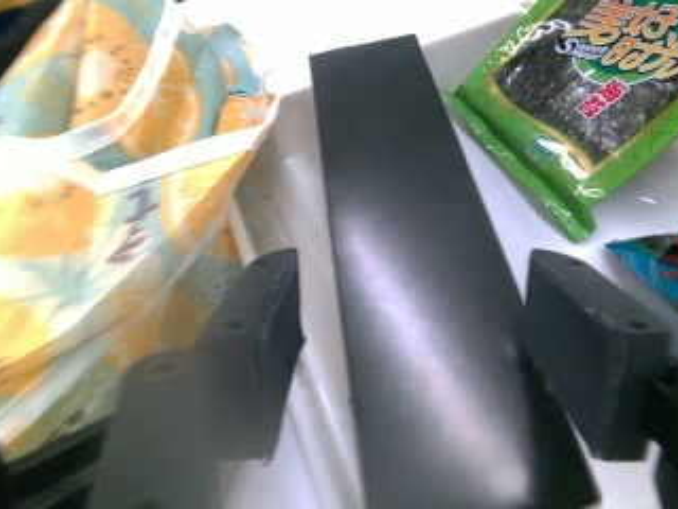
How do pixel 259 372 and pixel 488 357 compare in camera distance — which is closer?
pixel 259 372

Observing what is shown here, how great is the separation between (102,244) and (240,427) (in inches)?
2.89

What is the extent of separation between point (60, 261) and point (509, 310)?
0.107m

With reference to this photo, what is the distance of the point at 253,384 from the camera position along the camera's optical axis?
0.232ft

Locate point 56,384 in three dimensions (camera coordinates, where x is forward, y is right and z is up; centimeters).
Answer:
(11.8, -6.9, -3.2)

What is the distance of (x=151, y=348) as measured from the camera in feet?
0.490

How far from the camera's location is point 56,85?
0.147m

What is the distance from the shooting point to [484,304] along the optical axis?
10.3cm

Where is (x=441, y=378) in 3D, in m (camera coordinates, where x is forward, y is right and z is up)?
(0.094, 0.021, -0.026)

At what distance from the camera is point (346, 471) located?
0.152 m

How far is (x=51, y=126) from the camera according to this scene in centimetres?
14.2

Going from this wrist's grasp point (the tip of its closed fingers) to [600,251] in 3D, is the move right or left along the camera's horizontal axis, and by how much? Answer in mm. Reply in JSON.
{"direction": "right", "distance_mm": 90}

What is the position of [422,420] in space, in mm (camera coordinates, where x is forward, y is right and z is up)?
(90, 17, -33)

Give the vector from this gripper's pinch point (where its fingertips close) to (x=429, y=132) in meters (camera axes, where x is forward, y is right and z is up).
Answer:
(0.047, 0.015, 0.049)

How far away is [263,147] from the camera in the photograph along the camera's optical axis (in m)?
0.240

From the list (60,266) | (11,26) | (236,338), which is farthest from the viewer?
(11,26)

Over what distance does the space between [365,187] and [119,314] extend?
0.263 feet

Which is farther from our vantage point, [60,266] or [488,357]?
[60,266]

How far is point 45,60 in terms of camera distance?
0.147 m

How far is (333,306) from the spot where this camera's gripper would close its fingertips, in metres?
0.082

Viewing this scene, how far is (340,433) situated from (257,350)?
0.102 m

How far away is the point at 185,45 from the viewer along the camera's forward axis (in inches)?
7.13

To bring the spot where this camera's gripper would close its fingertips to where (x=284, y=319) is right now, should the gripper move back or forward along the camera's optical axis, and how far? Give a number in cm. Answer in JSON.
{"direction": "back", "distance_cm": 2.8}

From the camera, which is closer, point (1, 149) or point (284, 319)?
point (284, 319)

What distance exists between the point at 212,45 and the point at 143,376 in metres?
0.171

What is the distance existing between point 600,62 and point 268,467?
21.3cm

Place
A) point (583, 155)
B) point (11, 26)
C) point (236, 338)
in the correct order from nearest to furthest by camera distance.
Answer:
point (236, 338), point (11, 26), point (583, 155)
